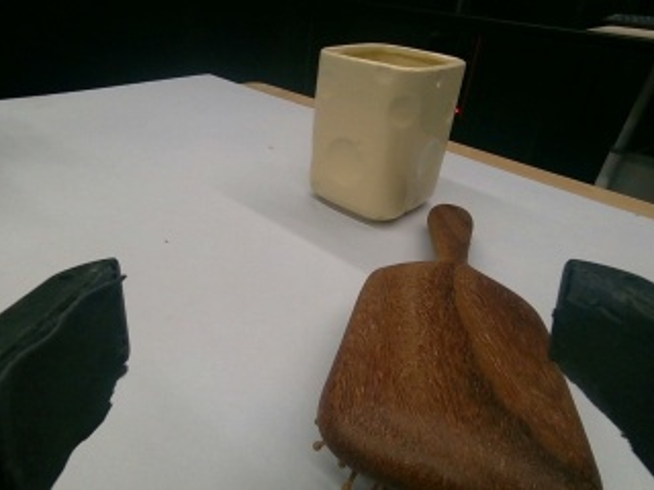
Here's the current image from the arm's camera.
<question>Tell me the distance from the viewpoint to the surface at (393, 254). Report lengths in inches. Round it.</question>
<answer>12 in</answer>
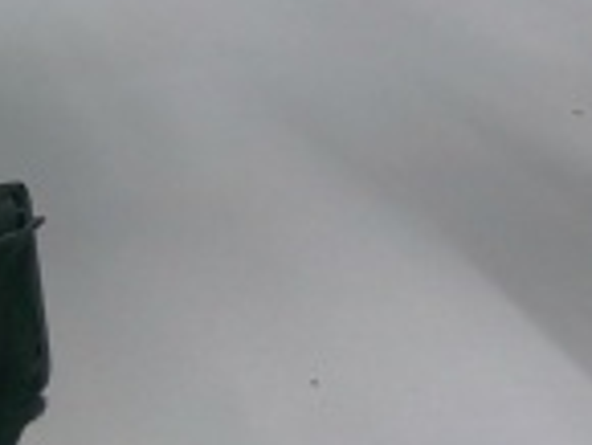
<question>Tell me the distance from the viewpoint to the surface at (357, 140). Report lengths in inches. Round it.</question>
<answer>15 in</answer>
